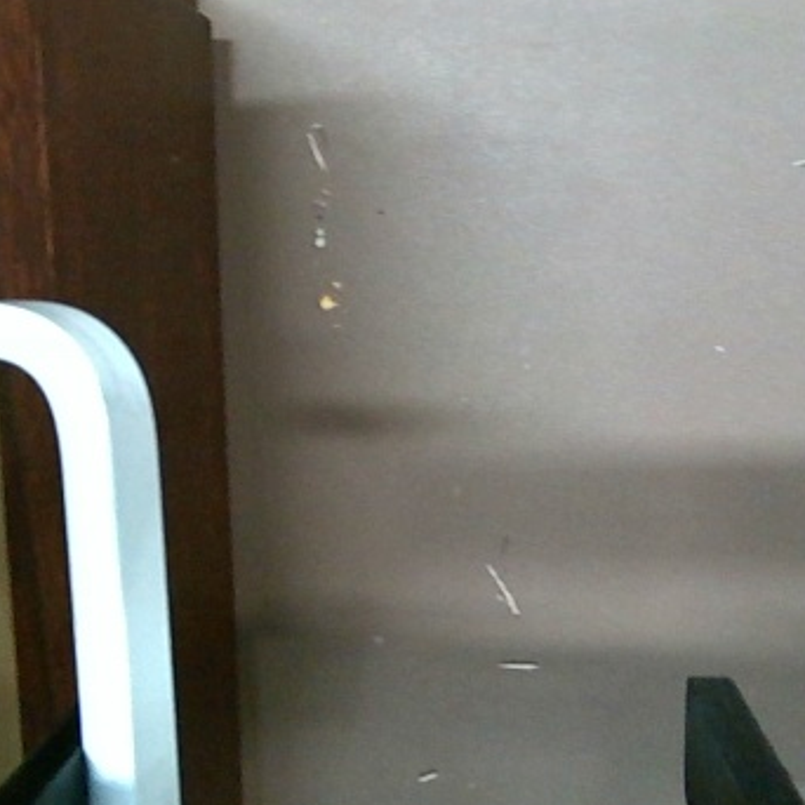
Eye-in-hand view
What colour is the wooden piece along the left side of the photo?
The wooden piece is dark reddish brown.

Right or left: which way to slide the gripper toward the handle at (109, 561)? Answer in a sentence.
The lateral correction needed for the handle at (109, 561) is to the left.

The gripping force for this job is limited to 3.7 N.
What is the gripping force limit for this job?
The gripping force limit is 3.7 N.

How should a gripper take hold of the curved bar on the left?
Close the jaws gently around a straight part of the bar, keeping clear of the wood behind it.

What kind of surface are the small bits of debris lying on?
They are lying on a smooth, flat, greyish surface.

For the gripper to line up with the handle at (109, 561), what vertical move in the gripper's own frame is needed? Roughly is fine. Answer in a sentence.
The gripper-frame vertical offset from the gripper line to the handle at (109, 561) comes out to 4 centimetres up.

